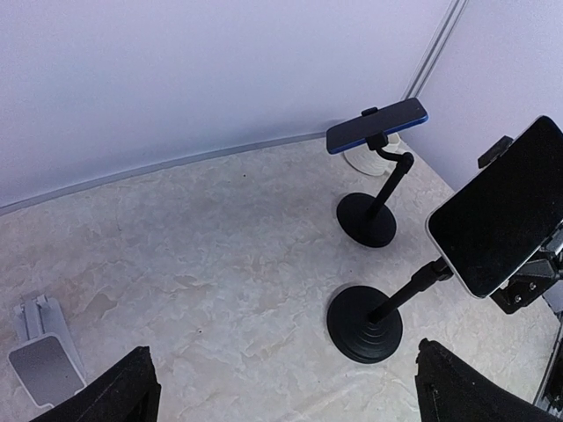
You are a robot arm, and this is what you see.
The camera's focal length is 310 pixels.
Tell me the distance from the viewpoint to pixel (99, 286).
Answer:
About 13 in.
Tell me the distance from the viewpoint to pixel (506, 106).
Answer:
About 23 in.
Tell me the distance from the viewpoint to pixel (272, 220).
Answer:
About 19 in.
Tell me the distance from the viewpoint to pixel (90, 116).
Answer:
About 14 in.
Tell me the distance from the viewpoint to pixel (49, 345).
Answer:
About 8 in.
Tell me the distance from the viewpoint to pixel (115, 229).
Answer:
About 15 in.
